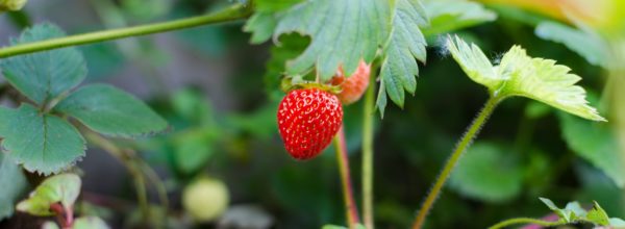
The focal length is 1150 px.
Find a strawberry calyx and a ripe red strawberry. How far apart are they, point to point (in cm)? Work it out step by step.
Strawberry calyx: at (307, 85), depth ≈ 27.7 cm
Ripe red strawberry: at (308, 121), depth ≈ 27.0 cm
Difference across the image ≈ 0.8 cm
Depth difference = 27.7 − 27.0 = 0.7 cm
Straight-line distance = √(difference across the image² + depth difference²) = √(0.8² + 0.7²) = 1.1 cm
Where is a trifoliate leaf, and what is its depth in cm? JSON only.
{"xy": [524, 78], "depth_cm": 26.4}
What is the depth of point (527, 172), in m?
0.392
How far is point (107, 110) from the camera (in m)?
0.297
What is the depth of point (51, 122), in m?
0.281
